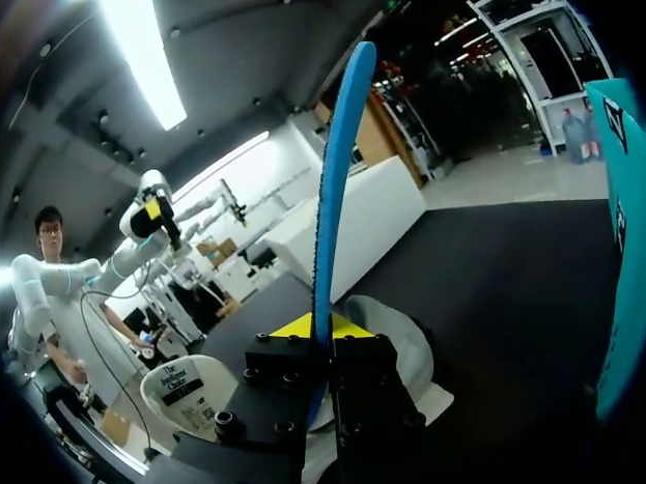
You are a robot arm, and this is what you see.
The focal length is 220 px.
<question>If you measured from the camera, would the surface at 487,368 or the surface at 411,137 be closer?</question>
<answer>The surface at 487,368</answer>
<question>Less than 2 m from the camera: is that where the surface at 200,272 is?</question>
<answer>No</answer>
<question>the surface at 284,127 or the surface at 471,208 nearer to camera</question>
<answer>The surface at 471,208</answer>
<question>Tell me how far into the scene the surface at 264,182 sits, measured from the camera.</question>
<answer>4.47 m</answer>
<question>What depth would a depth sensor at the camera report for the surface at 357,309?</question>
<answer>0.14 m</answer>
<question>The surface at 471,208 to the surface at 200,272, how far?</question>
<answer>4.49 m</answer>
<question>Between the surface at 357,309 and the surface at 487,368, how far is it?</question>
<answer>0.14 m</answer>
